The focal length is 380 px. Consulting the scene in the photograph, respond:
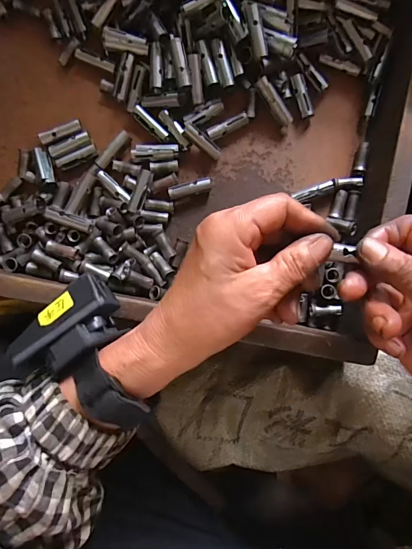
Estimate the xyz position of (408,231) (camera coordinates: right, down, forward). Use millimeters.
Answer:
(131, -28, 247)

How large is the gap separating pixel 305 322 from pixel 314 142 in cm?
15.8

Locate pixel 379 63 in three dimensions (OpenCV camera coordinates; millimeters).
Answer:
(142, -173, 314)

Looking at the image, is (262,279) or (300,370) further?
(300,370)

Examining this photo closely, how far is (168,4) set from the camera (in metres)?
0.307

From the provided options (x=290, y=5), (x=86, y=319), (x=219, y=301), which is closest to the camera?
(x=219, y=301)

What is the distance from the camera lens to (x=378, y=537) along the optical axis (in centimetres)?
49.6

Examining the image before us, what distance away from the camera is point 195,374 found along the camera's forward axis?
13.44 inches

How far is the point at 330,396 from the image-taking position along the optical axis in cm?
33.2

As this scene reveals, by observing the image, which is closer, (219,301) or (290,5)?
(219,301)

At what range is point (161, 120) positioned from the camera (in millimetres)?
327

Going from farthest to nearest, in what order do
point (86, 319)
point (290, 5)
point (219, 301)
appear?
point (290, 5) > point (86, 319) > point (219, 301)

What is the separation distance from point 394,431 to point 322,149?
247 millimetres

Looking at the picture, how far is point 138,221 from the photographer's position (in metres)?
0.323

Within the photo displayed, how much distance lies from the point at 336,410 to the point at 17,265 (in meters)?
0.296

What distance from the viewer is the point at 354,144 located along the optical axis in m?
0.333

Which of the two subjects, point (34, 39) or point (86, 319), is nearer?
point (86, 319)

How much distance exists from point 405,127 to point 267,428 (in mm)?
268

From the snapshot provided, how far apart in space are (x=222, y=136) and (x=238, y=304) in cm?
17.9

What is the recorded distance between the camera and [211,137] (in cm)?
32.5

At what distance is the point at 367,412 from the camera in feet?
1.039

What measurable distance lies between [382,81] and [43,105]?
29.2 cm

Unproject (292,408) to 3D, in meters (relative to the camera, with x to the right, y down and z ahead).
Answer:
(0.076, 0.118, 0.335)
